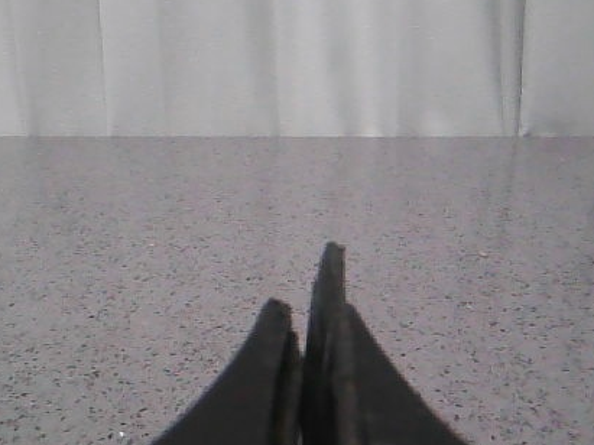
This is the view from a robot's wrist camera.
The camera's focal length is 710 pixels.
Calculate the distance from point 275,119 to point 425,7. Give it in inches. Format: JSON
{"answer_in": 7.6}
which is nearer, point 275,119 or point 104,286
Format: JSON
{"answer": "point 104,286"}
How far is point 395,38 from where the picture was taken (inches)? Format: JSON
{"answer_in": 28.4}
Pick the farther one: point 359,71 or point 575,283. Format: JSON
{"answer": "point 359,71"}
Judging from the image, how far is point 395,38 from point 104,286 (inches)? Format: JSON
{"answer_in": 17.3}
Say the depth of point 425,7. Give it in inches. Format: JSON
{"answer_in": 28.0}
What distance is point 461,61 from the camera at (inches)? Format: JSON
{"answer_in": 28.7}
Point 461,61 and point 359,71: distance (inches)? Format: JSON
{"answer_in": 4.2}
